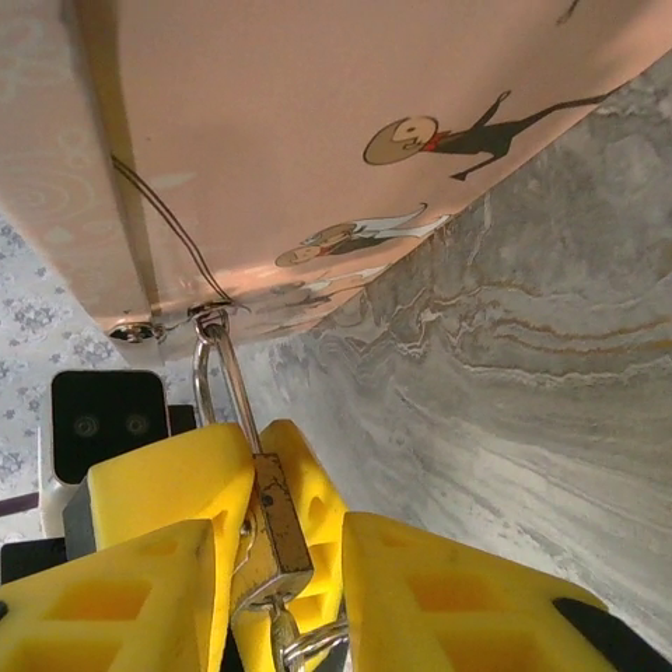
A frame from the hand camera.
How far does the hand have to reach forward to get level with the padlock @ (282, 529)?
0.011m
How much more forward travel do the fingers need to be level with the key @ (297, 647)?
0.011m
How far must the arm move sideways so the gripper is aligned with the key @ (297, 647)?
0.004m to the right
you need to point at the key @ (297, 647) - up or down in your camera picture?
down
